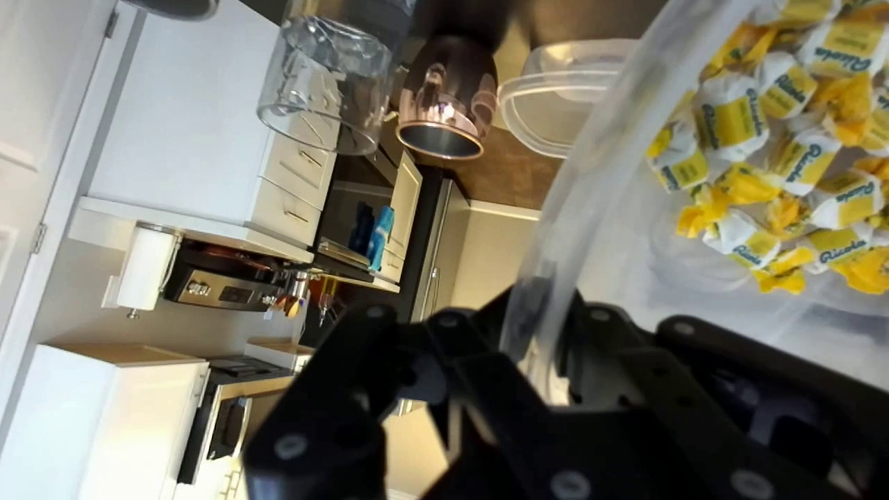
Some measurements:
Q1. Find the true width of the copper mug. Tell me briefly.
A1. About 8.6 centimetres across.

Q2. How far away does the copper mug sit from the point where this was shot? Tell me briefly.
A2. 44.3 centimetres, roughly.

